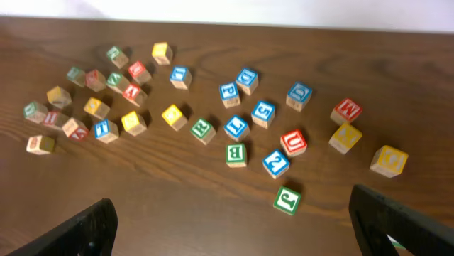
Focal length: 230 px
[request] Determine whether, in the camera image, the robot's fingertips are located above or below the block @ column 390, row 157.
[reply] Below.
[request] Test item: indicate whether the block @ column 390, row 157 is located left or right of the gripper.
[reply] Right.
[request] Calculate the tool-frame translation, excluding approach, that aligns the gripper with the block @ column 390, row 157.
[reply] 8.9 inches right / 3.8 inches down.
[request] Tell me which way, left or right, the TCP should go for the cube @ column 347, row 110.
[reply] Right.
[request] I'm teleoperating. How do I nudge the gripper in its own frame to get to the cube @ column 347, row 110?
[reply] 7.3 inches right / 2.0 inches down / 10.2 inches forward.
